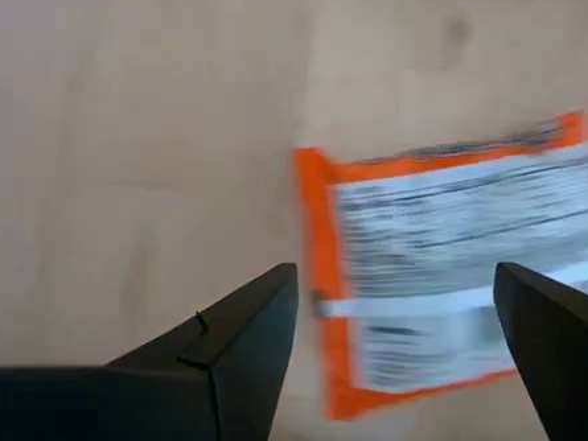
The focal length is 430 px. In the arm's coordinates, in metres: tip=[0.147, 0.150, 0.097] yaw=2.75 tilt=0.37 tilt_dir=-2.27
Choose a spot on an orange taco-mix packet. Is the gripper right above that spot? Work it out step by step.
Orange taco-mix packet: at (382, 293)
Where the gripper would land: (356, 247)
Error right in the picture ≈ 0.011 m
Error up in the picture ≈ -0.020 m
Picture right, in the arm's axes = (cos(yaw), sin(yaw)) = (cos(2.75), sin(2.75)) = (-0.924, 0.382)
Picture up, in the arm's axes = (-sin(yaw), cos(yaw)) = (-0.382, -0.924)
Move = error right · picture right + error up · picture up = 0.011 · (-0.924, 0.382) + (-0.020) · (-0.382, -0.924) = (-0.003, 0.023) m
Target = tip + move = (0.147, 0.150) + (-0.003, 0.023) = (0.144, 0.173) m
Distance to move = √((-0.003)² + 0.023²) = 0.023 m
Lined up (within 0.02 m)? 0.023 ≥ 0.02, so no
